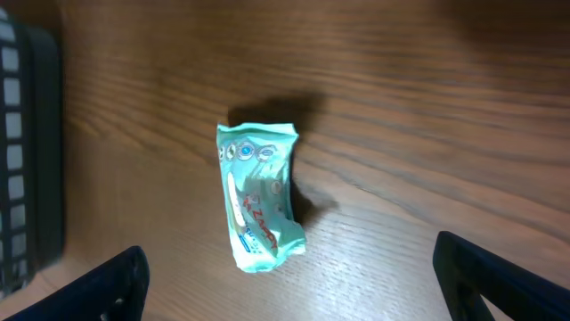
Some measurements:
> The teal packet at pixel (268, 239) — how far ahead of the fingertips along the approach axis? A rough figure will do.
roughly 3 inches
